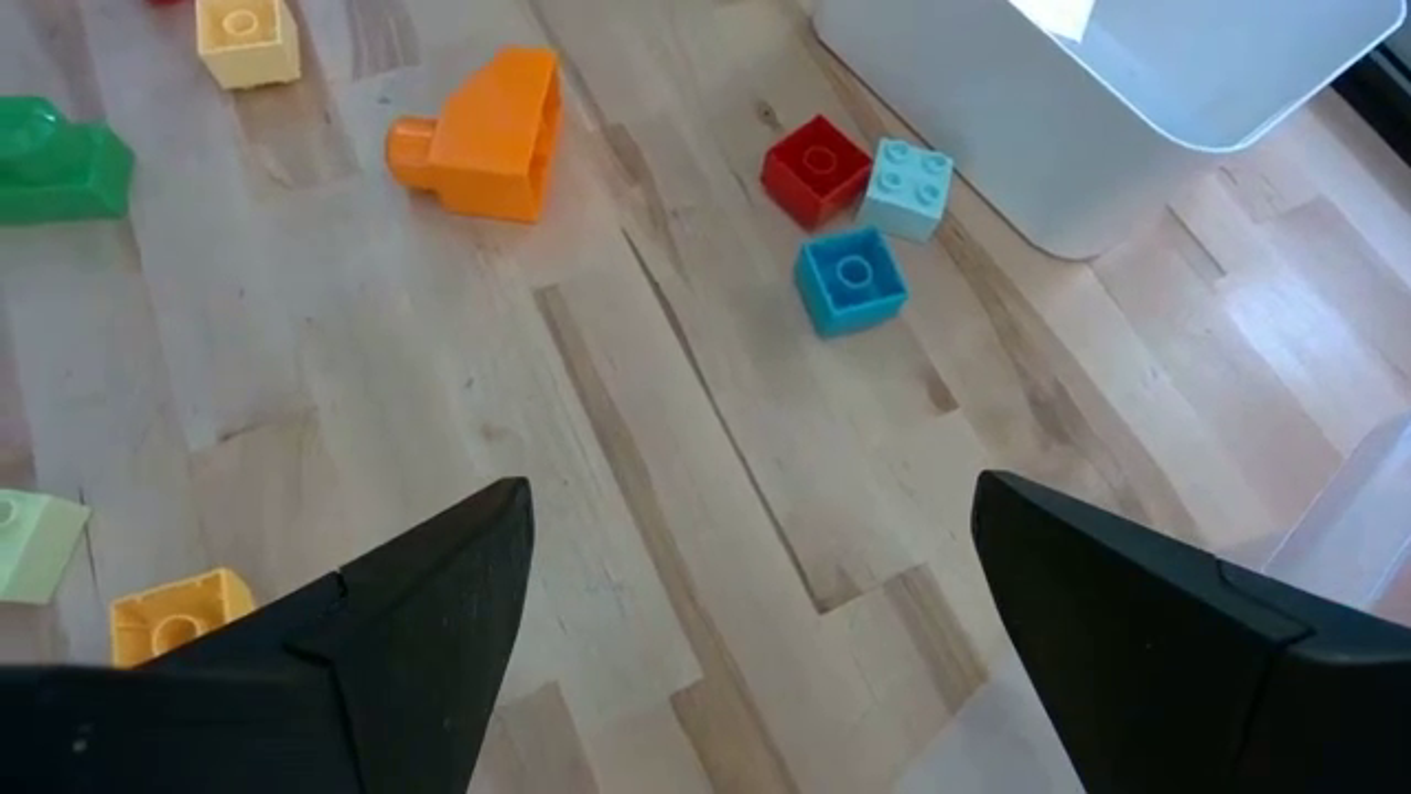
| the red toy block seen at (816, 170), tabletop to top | 2.3 cm |
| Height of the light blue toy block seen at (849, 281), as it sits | 2.3 cm |
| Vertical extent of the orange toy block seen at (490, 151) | 3.1 cm |
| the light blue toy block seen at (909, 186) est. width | 3.1 cm |
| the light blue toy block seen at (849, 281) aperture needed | 3.7 cm |
